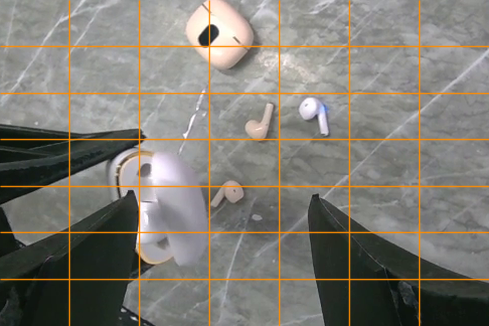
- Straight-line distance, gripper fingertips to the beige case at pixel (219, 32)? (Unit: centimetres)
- The separation between the fingertips and the beige case at pixel (219, 32) measures 19.3 cm.
